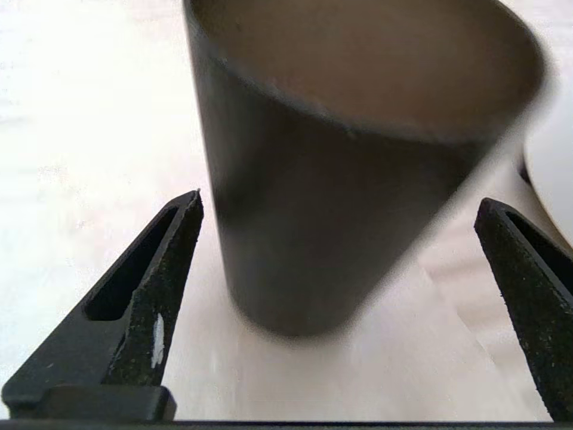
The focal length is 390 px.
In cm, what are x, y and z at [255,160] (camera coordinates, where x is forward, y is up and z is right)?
(8.7, 1.2, -0.7)

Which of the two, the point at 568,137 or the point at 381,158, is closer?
the point at 381,158

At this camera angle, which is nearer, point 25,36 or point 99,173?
point 99,173

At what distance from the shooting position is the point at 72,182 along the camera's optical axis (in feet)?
0.630

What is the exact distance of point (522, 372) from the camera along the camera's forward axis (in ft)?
0.512

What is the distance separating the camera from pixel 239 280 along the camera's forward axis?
13.8 cm

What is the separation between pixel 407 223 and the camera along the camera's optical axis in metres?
0.091

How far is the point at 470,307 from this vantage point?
17.4 centimetres

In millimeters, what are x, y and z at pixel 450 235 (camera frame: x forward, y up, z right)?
(200, -11, 86)

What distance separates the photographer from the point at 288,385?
144 millimetres

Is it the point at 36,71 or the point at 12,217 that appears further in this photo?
the point at 36,71

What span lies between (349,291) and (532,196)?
17.0cm

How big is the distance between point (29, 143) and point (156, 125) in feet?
0.205

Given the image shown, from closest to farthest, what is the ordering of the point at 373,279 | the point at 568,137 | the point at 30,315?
the point at 373,279 → the point at 30,315 → the point at 568,137

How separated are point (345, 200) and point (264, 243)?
0.034 metres

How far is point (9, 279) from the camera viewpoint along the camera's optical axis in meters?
0.157

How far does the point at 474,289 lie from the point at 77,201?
19.1 cm

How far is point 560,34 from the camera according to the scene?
14.38 inches

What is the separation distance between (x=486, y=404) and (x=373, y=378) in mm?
45

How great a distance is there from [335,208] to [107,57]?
241mm

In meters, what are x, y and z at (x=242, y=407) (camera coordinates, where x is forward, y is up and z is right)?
(0.137, -0.068, -0.016)

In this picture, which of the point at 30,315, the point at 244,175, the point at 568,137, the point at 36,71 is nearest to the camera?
the point at 244,175

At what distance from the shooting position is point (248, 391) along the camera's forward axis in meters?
0.141
